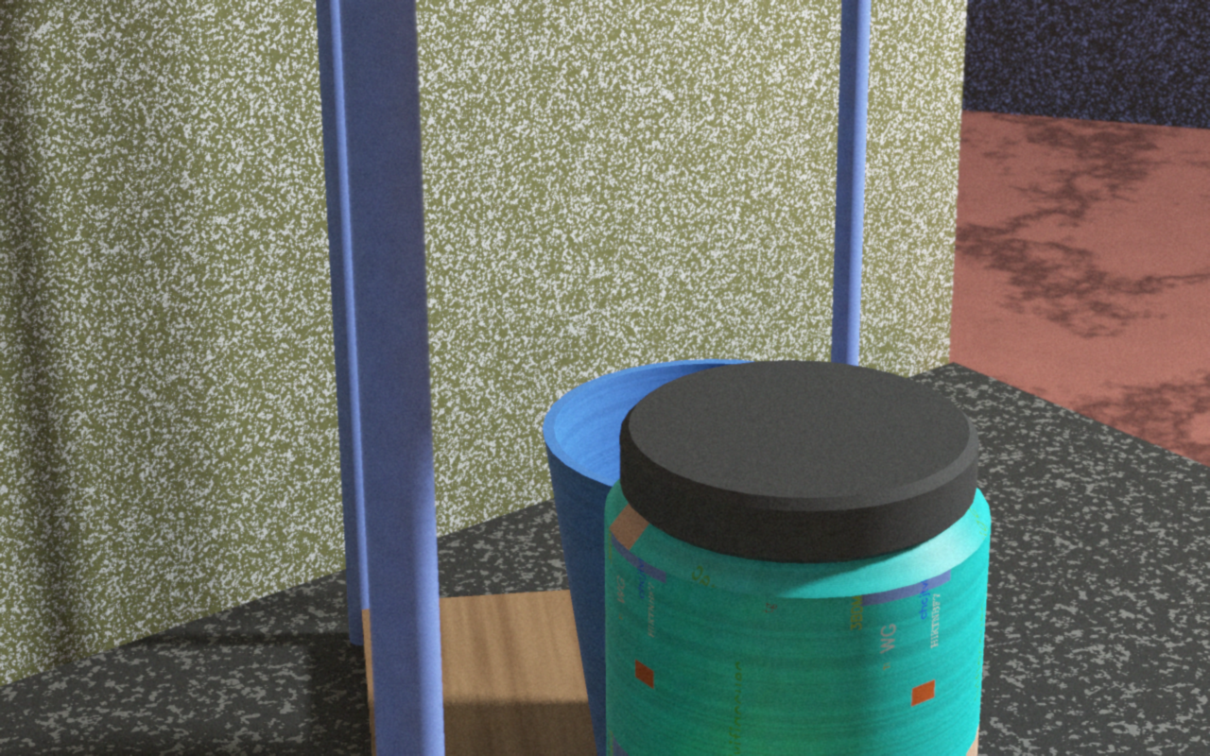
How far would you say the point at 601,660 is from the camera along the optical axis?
0.655m

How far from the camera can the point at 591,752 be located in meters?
0.697

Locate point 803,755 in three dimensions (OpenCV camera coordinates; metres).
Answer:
(0.042, 0.079, 0.523)

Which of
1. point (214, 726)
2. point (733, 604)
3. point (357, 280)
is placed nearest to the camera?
point (357, 280)

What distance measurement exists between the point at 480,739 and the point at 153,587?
15.0 cm

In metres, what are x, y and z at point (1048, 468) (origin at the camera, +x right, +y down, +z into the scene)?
(0.159, 0.032, 0.898)

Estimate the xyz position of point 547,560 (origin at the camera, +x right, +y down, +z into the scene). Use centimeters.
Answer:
(-1.9, 6.1, 83.3)

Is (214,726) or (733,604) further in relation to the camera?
(214,726)

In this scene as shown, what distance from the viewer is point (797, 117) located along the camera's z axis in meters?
0.915

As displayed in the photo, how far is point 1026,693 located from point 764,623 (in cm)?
26.0

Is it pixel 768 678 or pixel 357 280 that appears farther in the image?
pixel 768 678

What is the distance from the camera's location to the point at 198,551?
0.807m

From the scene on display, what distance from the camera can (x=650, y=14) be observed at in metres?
0.857

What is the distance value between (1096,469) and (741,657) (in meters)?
0.408

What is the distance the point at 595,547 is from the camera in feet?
2.084

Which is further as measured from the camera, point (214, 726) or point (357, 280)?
point (214, 726)

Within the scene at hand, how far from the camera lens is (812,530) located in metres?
0.506

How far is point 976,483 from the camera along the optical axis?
53.6 cm

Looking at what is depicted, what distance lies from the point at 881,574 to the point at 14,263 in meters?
0.328

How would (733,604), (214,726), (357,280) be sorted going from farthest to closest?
(214,726), (733,604), (357,280)

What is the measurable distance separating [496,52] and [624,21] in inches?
2.11

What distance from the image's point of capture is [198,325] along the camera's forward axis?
78.0 centimetres

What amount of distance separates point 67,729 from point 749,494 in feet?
1.001
